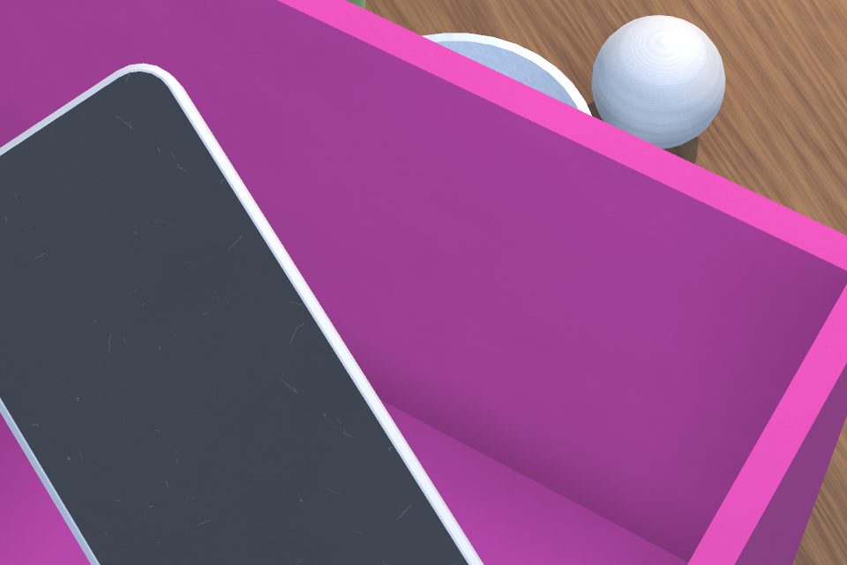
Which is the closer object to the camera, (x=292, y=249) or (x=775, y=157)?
(x=292, y=249)

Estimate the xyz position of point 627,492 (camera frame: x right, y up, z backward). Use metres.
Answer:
(0.054, -0.055, -0.541)

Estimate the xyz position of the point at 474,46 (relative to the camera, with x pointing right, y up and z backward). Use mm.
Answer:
(15, 71, -620)

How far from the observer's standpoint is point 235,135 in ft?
1.65

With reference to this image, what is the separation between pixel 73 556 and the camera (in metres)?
0.56

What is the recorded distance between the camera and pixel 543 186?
0.44 meters

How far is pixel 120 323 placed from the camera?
427 millimetres

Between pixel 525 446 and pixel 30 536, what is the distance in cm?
13.7

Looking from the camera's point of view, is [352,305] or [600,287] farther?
[352,305]

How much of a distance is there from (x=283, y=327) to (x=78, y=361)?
0.143 feet

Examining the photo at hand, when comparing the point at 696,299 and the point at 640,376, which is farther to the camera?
the point at 640,376

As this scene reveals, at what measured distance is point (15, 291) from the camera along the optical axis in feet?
1.41

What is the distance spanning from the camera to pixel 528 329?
499mm

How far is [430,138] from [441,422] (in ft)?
0.45

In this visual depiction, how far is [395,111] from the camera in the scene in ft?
1.48

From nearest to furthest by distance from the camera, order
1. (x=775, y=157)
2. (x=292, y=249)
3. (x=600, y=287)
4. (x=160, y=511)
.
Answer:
(x=160, y=511) → (x=600, y=287) → (x=292, y=249) → (x=775, y=157)

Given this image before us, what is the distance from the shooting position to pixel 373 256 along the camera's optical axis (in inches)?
20.20

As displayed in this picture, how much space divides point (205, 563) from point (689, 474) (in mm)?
145

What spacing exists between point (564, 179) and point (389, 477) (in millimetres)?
74

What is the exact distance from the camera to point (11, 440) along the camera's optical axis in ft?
1.89

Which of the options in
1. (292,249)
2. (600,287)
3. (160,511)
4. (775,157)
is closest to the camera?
(160,511)

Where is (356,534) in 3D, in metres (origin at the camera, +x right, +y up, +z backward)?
(-0.014, -0.051, -0.417)

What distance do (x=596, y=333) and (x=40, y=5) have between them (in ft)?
0.52
